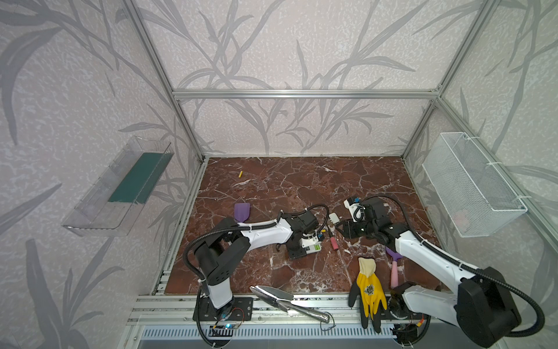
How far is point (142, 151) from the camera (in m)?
0.81
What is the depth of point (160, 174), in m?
0.74
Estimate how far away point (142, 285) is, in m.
0.82
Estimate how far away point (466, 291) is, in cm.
41.2
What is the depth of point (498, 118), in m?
0.72
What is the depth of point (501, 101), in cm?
70.7
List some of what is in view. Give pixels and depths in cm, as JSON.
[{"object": "metal garden trowel", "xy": [283, 300], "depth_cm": 78.1}, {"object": "green mat on shelf", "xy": [144, 177], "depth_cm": 66.4}, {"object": "white wire mesh basket", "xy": [475, 197], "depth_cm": 65.2}]
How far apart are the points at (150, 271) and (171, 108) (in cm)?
71.0
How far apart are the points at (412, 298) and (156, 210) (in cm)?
98.4
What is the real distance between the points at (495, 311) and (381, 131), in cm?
90.7
